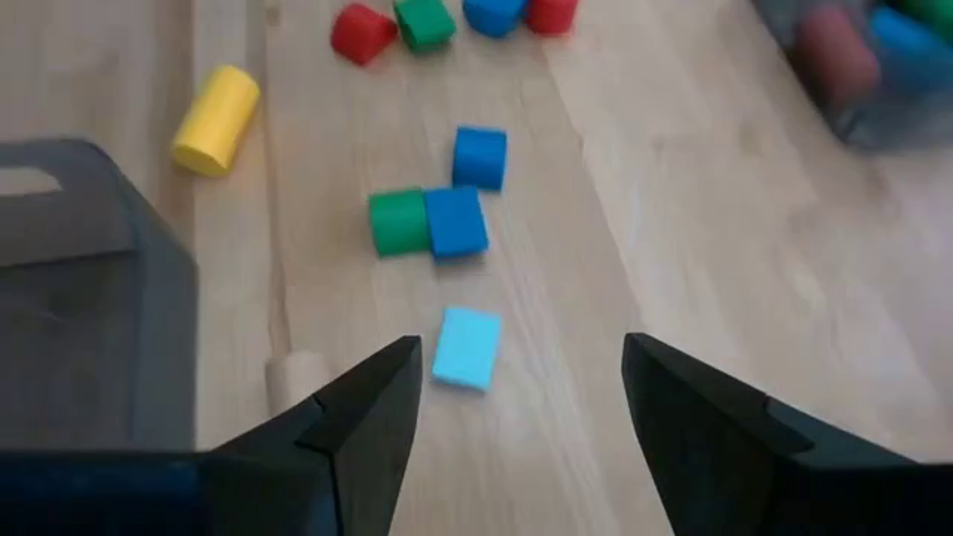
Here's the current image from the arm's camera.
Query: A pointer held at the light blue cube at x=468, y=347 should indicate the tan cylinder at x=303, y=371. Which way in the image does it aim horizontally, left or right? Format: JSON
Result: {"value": "left"}
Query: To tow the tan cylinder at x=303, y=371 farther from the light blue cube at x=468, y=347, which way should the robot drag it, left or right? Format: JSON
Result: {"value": "left"}
